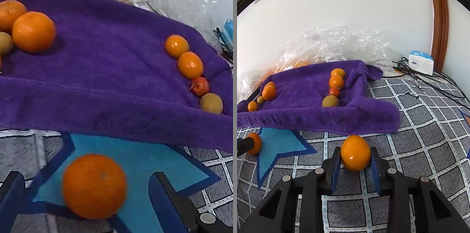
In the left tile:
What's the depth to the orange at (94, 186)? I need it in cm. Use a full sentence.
The camera is separated from the orange at (94, 186) by 11.2 centimeters.

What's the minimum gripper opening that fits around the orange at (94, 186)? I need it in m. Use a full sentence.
The breadth of the orange at (94, 186) is about 0.037 meters.

